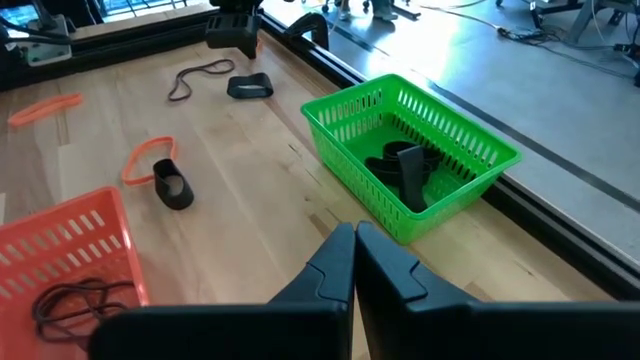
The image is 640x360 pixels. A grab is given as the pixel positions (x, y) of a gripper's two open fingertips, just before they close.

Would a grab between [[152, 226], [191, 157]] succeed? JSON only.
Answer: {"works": false, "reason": "blocked"}

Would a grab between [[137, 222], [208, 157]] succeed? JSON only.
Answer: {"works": false, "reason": "blocked"}

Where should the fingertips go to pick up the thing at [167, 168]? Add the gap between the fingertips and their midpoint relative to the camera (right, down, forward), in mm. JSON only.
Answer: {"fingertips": [[147, 201], [196, 176]], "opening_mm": 46, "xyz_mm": [-139, 8, 294]}

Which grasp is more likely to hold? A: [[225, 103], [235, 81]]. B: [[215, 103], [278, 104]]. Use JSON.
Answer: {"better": "A", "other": "misses"}

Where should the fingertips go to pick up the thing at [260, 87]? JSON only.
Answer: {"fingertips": [[220, 91], [281, 91]]}

